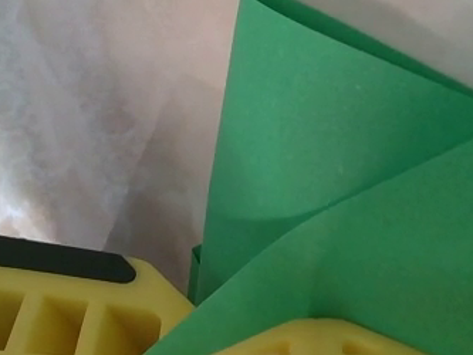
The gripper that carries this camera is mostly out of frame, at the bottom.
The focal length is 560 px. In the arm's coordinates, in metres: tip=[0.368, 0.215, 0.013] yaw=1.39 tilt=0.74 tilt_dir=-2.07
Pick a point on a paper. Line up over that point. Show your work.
Paper: at (431, 216)
Spot straight below the gripper: (341, 333)
Offset right in the picture ≈ 0.020 m
Offset up in the picture ≈ 0.029 m
Picture right, in the arm's axes = (cos(yaw), sin(yaw)) = (cos(1.39), sin(1.39)) = (0.180, 0.984)
Picture up, in the arm's axes = (-sin(yaw), cos(yaw)) = (-0.984, 0.180)
Move = offset right × picture right + offset up × picture up = 0.020 × (0.180, 0.984) + 0.029 × (-0.984, 0.180) = (-0.025, 0.025) m
Goal = tip + move = (0.368, 0.215) + (-0.025, 0.025) = (0.343, 0.240) m
Length of the move = √((-0.025)² + 0.025²) = 0.035 m
Lined up already (within 0.02 m)? 0.035 ≥ 0.02, so no
